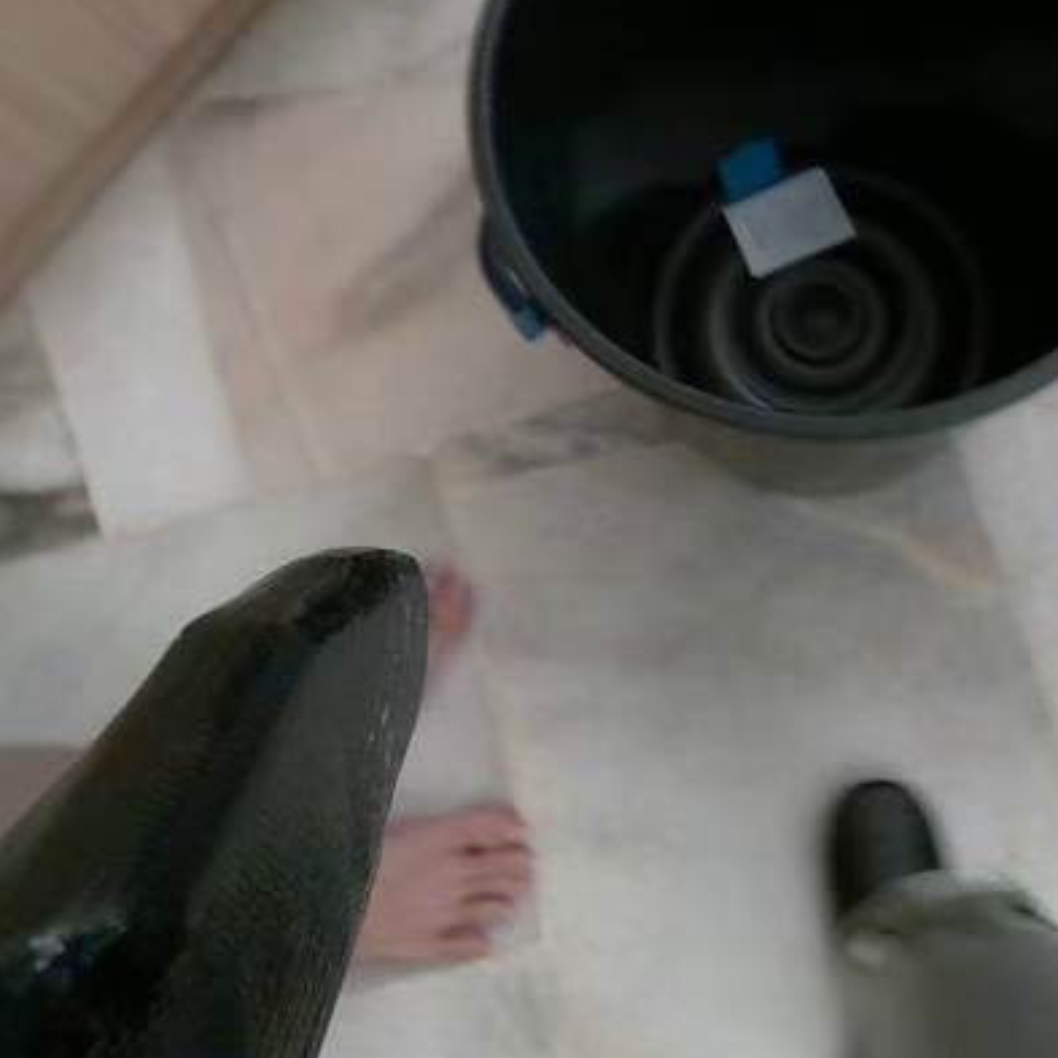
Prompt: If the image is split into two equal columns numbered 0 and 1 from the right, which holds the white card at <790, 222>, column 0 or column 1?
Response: column 0

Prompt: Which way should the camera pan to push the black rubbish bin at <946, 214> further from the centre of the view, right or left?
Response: left

